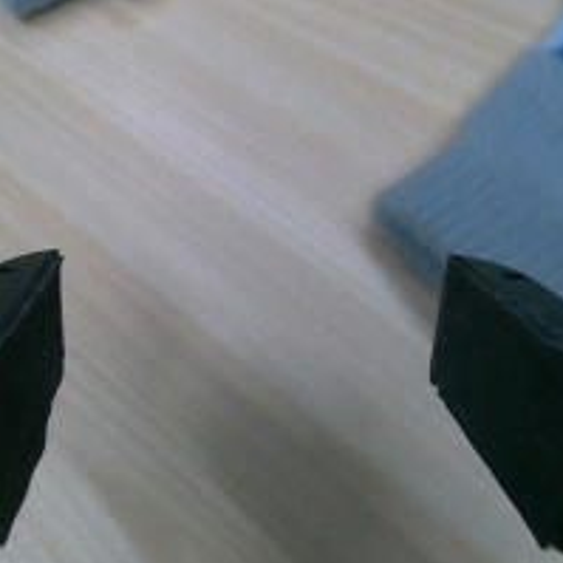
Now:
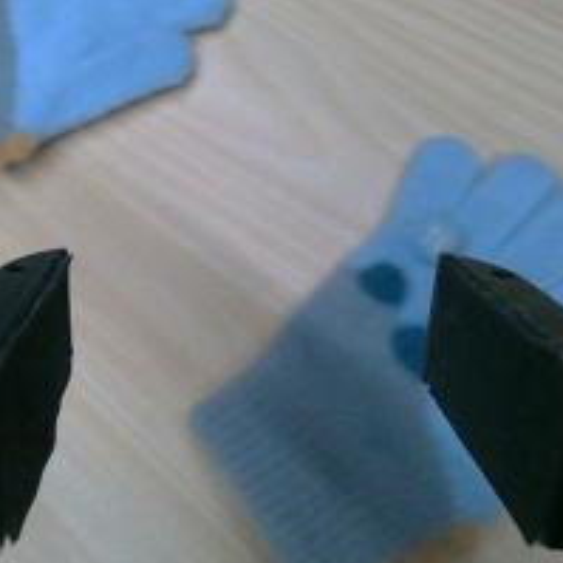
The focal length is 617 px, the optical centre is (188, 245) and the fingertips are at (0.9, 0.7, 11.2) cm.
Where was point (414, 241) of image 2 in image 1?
out of view
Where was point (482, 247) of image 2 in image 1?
out of view
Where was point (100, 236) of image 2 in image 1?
[238, 48]
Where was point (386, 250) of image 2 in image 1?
out of view
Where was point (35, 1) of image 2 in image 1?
out of view
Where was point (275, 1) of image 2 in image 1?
out of view
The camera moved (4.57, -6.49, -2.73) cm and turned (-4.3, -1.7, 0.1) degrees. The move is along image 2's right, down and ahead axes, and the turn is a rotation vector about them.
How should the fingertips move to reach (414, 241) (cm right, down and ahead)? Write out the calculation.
Same point in image 1: out of view, so can't triangulate
Estimated depth ≈ 17.0 cm
Right of the camera = (x - centre x) * depth / focal length = (414 - 188) * 17.0 / 617 = 6.2 cm
Down from the camera = (y - centre y) * depth / focal length = (241 - 245) * 17.0 / 617 = -0.1 cm
Offset = (right, down, depth) - fingertips = (6.2, -0.1, 17.0) - (0.9, 0.7, 11.2) = (5.3, -0.8, 5.8) cm
Would the fingertips close on that exact spot? no
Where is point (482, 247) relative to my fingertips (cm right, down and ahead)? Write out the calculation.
Same point in image 1: out of view, so can't triangulate
Estimated depth ≈ 16.8 cm
Right of the camera = (x - centre x) * depth / focal length = (482 - 188) * 16.8 / 617 = 8.0 cm
Down from the camera = (y - centre y) * depth / focal length = (247 - 245) * 16.8 / 617 = 0.1 cm
Offset = (right, down, depth) - fingertips = (8.0, 0.1, 16.8) - (0.9, 0.7, 11.2) = (7.1, -0.6, 5.6) cm
Would the fingertips close on that exact spot? no
